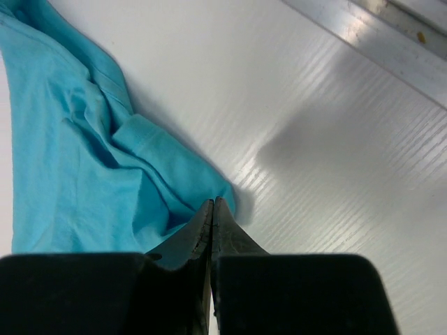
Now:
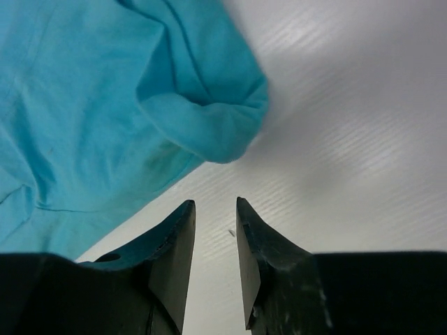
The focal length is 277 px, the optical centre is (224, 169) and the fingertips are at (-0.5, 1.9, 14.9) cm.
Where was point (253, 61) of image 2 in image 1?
[215, 176]
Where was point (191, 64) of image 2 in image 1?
[169, 192]
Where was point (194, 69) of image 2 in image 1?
[172, 194]
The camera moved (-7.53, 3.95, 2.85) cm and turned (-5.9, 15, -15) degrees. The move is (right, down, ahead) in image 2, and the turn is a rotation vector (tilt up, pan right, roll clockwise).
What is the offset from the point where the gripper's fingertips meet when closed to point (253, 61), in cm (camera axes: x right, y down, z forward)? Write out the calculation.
In image 1: (215, 176)
Lens distortion: small
Without the rotation = (215, 176) rotated by (5.9, -15, 15) degrees = (143, 135)
Shift in x = 143 - 253 = -110 px
Pixels from centre = 143 - 224 = -81 px
Depth = (focal length * move right - pixels from centre * move ahead) / shift = (277 * (-7.53) - (-81) * 2.85) / (-110) = (-2085.81 - (-230.85)) / (-110) = -1854.96 / (-110) = 16.9 cm
Right of the camera = (x - centre x) * depth / focal length = (253 - 224) * 16.9 / 277 = 1.8 cm
Down from the camera = (y - centre y) * depth / focal length = (61 - 169) * 16.9 / 277 = -6.6 cm
From the fingertips = (right, down, depth) - fingertips = (1.8, -6.6, 16.9) - (-0.5, 1.9, 14.9) = (2.3, -8.5, 2.0) cm
Between the fingers? no
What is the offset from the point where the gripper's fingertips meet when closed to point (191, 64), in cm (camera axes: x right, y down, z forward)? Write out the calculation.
In image 1: (169, 192)
Lens distortion: small
Without the rotation = (169, 192) rotated by (5.9, -15, 15) degrees = (88, 138)
Shift in x = 88 - 191 = -103 px
Pixels from centre = 88 - 224 = -136 px
Depth = (focal length * move right - pixels from centre * move ahead) / shift = (277 * (-7.53) - (-136) * 2.85) / (-103) = (-2085.81 - (-387.6)) / (-103) = -1698.21 / (-103) = 16.5 cm
Right of the camera = (x - centre x) * depth / focal length = (191 - 224) * 16.5 / 277 = -2.0 cm
Down from the camera = (y - centre y) * depth / focal length = (64 - 169) * 16.5 / 277 = -6.3 cm
From the fingertips = (right, down, depth) - fingertips = (-2.0, -6.3, 16.5) - (-0.5, 1.9, 14.9) = (-1.5, -8.2, 1.6) cm
Between the fingers? no
